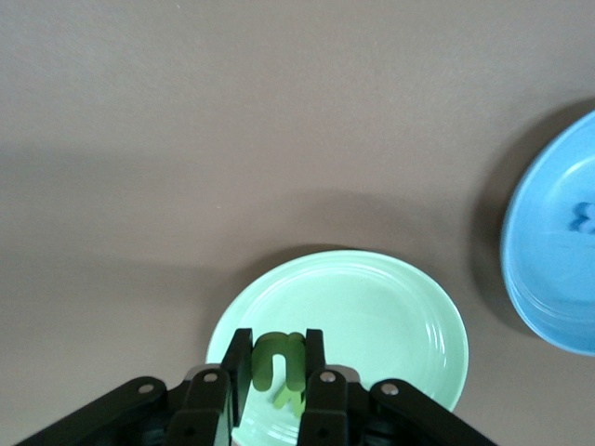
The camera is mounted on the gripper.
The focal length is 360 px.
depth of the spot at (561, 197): 268 millimeters
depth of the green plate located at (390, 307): 281 millimeters
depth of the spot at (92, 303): 273 millimeters
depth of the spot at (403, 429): 98 millimeters
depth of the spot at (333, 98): 244 millimeters
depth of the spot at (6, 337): 276 millimeters
